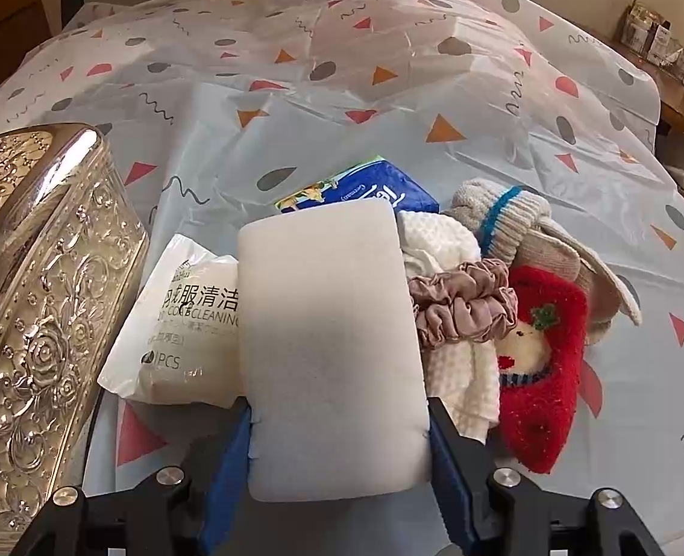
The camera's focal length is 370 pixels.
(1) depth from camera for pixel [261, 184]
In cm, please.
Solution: approx. 23.3 centimetres
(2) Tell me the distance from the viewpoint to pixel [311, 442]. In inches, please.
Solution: approx. 3.9 inches
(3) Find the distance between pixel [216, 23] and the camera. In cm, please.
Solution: approx. 49.8 centimetres
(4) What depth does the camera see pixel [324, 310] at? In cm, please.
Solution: approx. 11.4 centimetres
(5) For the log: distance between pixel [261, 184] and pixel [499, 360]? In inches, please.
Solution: approx. 7.0 inches
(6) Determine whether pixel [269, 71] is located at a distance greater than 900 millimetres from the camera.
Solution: no
